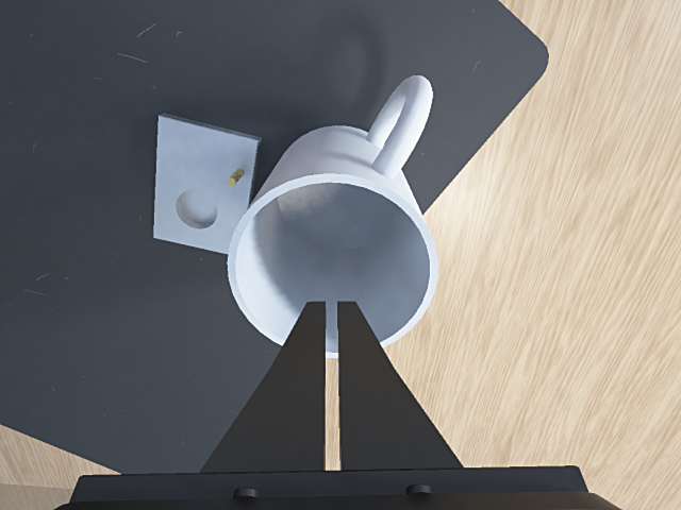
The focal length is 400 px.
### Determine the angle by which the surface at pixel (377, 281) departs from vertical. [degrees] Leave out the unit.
0

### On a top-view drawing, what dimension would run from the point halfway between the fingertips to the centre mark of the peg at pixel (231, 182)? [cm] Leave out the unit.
6

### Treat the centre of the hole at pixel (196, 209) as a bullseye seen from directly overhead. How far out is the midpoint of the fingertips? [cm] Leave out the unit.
9

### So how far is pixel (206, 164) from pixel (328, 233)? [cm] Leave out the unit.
8

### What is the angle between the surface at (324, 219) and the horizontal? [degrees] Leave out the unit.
0

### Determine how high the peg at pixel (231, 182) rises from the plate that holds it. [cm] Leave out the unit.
2

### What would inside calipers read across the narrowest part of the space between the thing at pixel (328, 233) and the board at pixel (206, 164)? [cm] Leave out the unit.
1

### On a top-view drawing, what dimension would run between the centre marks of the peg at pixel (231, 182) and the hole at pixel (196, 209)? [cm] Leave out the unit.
4

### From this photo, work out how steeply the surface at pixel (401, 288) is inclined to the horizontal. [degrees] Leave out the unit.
90

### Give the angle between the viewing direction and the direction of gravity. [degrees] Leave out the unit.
27

